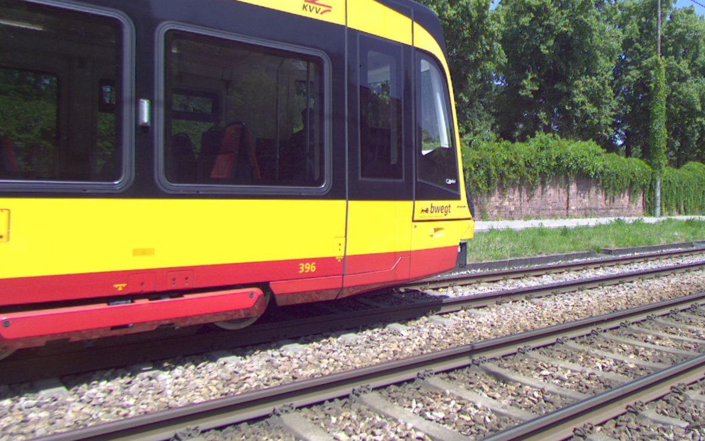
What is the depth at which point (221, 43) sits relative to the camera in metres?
4.80

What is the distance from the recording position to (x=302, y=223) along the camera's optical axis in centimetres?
535

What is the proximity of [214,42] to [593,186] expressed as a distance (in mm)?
25803

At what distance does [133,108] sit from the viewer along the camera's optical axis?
4505 mm

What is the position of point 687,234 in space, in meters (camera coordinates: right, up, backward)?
(10.29, -0.42, -17.07)

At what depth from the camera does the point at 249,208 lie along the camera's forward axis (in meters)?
5.06

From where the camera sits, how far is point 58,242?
14.1ft

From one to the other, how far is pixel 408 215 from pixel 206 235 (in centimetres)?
214

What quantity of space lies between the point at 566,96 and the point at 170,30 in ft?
94.9

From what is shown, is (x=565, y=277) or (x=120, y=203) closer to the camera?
(x=120, y=203)

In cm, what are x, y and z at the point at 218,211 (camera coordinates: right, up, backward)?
(-107, 7, -491)

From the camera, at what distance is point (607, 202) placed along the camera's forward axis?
28071 millimetres

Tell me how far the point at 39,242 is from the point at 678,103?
39426 millimetres

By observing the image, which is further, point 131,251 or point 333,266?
point 333,266

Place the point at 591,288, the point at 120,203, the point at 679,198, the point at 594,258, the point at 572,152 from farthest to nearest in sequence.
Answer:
the point at 679,198 > the point at 572,152 > the point at 594,258 > the point at 591,288 > the point at 120,203

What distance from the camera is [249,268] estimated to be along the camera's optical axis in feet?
16.7

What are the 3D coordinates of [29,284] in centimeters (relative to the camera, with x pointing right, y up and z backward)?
(-214, -41, -421)

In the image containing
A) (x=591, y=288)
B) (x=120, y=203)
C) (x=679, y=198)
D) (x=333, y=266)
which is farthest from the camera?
(x=679, y=198)

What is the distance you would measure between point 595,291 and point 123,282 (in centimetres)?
663

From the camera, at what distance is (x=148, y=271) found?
4624 mm

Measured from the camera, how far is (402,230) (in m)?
6.07

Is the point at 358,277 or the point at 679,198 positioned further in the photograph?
the point at 679,198

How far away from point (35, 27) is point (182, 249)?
110 inches
